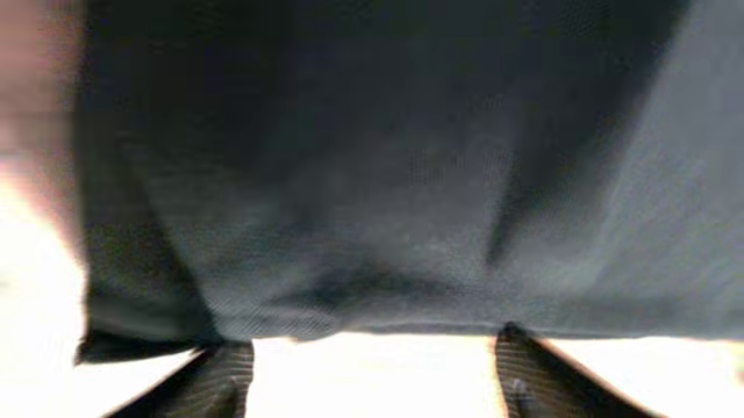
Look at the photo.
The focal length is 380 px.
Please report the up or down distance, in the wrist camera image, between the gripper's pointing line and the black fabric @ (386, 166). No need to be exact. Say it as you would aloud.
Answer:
Two inches up
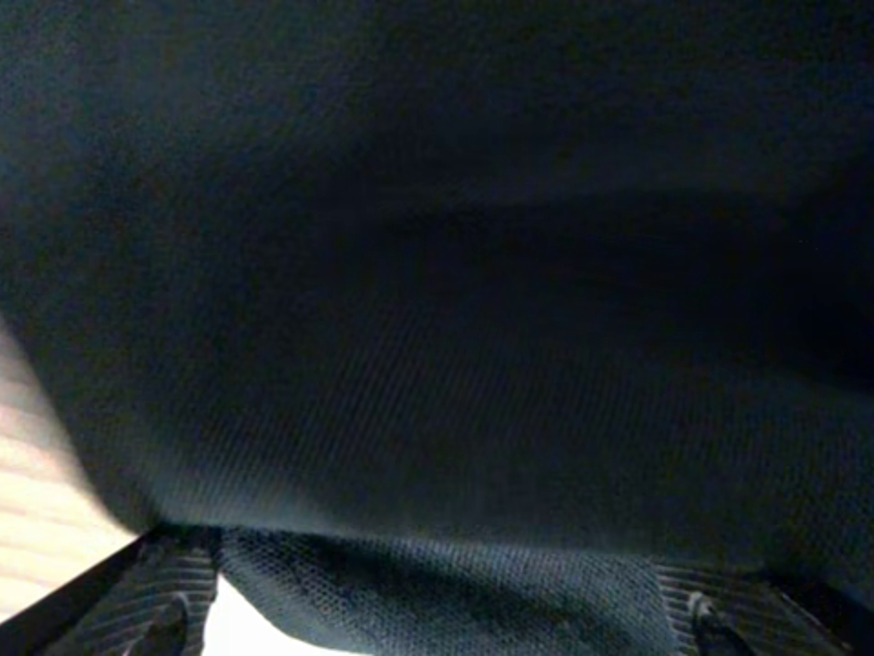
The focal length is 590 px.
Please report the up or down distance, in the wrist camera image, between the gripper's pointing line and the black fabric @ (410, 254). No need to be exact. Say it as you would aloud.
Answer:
Two inches up
